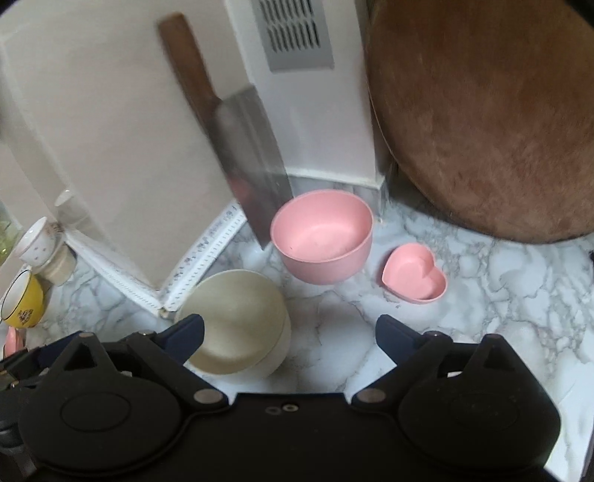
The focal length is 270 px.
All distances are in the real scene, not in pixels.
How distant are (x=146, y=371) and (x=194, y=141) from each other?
0.239 meters

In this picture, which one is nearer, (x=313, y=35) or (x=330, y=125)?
(x=313, y=35)

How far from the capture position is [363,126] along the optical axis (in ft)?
0.901

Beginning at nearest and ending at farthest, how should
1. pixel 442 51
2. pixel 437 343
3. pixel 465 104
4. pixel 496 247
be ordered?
pixel 437 343
pixel 442 51
pixel 465 104
pixel 496 247

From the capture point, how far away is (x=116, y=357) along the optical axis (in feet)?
0.244

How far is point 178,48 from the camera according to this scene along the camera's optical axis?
180 millimetres

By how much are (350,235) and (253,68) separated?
0.239m

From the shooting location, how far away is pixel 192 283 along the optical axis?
27.8 cm

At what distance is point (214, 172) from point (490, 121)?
0.954ft

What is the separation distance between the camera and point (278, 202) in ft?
1.199

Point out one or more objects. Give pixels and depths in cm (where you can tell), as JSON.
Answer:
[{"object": "yellow bowl", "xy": [22, 300]}, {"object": "small pink heart-shaped dish", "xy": [414, 274], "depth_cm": 28.1}, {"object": "cleaver", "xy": [245, 148], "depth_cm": 29.3}, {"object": "round wooden board", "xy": [483, 119], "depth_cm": 18.8}]

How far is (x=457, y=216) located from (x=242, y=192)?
0.261 meters

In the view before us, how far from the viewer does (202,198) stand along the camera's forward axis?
0.283m

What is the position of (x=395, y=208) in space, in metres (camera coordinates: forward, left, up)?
(0.362, -0.146, 0.060)

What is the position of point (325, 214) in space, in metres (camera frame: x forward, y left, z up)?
(0.341, -0.043, 0.045)

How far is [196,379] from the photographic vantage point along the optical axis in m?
0.063

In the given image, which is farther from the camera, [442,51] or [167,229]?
[167,229]

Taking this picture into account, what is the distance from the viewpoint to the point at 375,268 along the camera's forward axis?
306mm
